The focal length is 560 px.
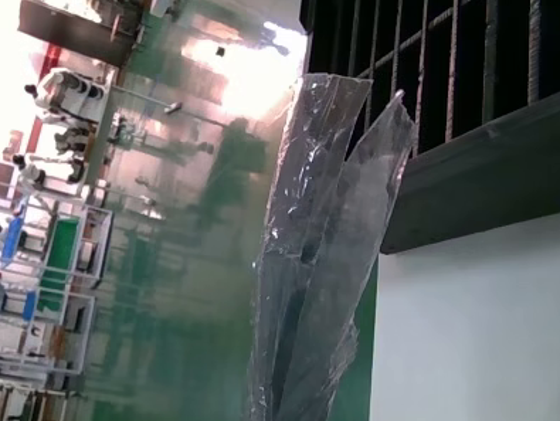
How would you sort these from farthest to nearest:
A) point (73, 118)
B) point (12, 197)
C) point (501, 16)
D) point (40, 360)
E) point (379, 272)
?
1. point (12, 197)
2. point (40, 360)
3. point (73, 118)
4. point (379, 272)
5. point (501, 16)

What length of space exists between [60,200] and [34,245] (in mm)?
579

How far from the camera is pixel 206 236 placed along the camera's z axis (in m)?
3.727

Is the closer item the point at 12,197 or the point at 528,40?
the point at 528,40

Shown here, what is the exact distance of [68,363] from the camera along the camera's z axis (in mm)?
5935

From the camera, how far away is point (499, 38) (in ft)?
1.480

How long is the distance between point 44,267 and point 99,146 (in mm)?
2043

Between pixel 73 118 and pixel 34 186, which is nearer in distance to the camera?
pixel 73 118

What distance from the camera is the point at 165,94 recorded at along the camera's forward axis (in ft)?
18.654

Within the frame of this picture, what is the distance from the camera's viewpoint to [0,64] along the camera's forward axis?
6784 millimetres

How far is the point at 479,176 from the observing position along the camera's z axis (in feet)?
1.469

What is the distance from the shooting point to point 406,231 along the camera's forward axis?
601 mm

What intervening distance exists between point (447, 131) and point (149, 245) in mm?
4717

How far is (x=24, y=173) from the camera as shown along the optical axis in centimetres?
601.3

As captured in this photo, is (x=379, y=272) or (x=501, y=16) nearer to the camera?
(x=501, y=16)

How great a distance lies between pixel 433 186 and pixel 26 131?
23.361 feet

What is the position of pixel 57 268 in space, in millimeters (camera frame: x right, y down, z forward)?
(-2432, 632, 5899)

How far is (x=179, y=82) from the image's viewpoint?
529.0 cm

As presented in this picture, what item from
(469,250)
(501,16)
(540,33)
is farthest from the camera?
(469,250)

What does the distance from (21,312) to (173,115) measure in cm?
278.3

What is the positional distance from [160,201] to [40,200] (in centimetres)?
198.6

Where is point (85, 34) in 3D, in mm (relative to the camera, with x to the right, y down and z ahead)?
(-2325, -2097, 6654)

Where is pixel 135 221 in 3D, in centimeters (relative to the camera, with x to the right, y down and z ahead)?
(-151.2, 12.0, 574.0)
